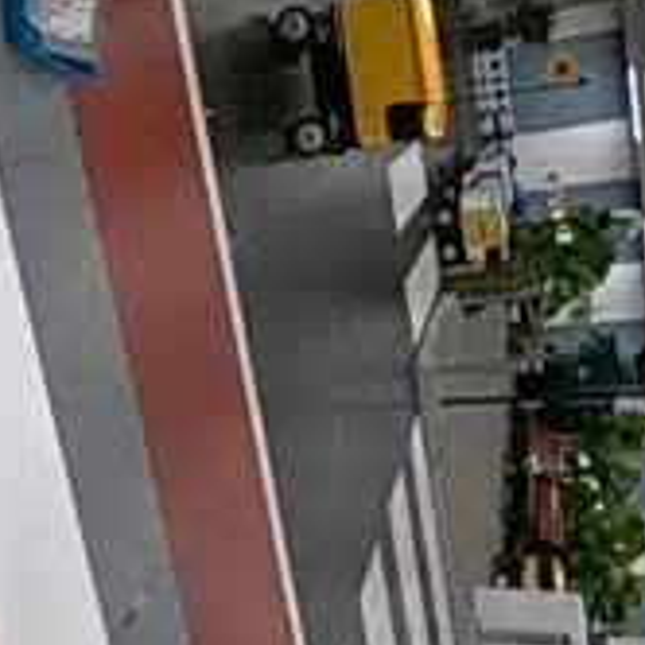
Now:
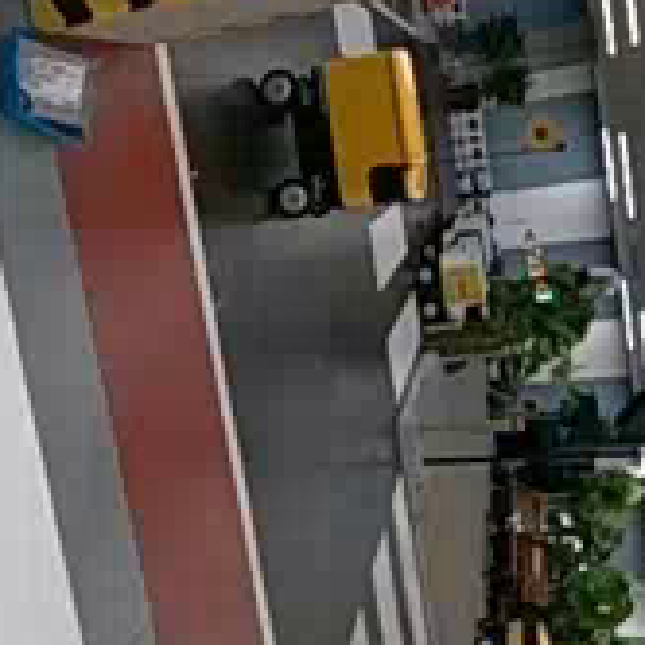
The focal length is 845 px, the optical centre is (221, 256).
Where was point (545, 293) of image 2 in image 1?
[567, 234]
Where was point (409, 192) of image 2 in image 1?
[428, 130]
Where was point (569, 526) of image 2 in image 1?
[586, 467]
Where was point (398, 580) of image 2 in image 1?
[414, 518]
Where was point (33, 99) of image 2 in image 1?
[42, 33]
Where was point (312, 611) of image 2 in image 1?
[329, 545]
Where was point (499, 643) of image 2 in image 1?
[514, 578]
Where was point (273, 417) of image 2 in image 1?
[290, 356]
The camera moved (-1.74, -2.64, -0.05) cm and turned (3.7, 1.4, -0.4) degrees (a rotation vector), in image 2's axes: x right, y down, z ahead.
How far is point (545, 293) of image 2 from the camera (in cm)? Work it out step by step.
Match in image 1: (567, 234)
Lens distortion: small
With the camera's turn undone = (567, 234) rotated by (-3.7, -1.4, 0.4) degrees = (543, 291)
Parallax in x = 543 − 545 = -2 px, too small to triangulate
Estimated depth ≈ 897.6 cm
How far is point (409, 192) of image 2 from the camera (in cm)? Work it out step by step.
Match in image 1: (428, 130)
Lens distortion: small
With the camera's turn undone = (428, 130) rotated by (-3.7, -1.4, 0.4) degrees = (405, 187)
Parallax in y = 187 − 192 = -5 px, too small to triangulate
Estimated depth ≈ 400.6 cm
